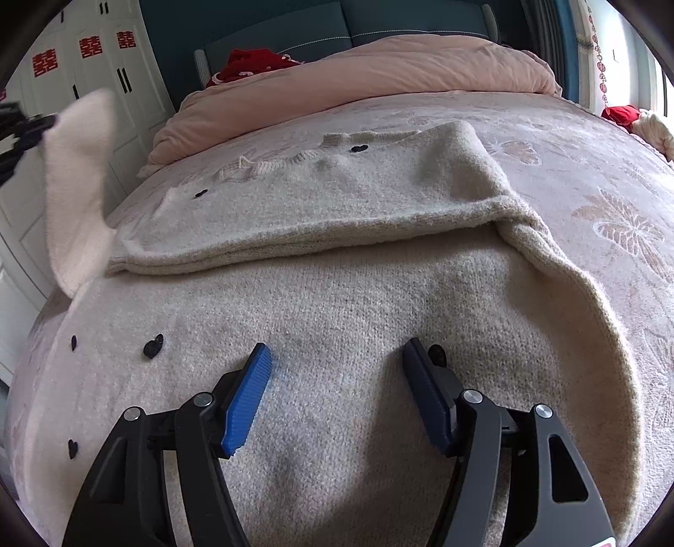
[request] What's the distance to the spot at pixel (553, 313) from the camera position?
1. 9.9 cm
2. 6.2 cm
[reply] 1.
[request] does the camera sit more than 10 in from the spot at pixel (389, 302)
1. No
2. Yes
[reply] 1.
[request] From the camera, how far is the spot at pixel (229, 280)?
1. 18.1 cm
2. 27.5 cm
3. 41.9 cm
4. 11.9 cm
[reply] 1.
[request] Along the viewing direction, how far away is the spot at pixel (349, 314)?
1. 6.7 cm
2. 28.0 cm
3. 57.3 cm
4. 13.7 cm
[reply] 4.
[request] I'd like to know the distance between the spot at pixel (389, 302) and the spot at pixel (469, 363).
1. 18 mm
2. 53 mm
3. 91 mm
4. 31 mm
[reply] 2.
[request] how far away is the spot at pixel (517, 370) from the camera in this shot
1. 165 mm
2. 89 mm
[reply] 2.
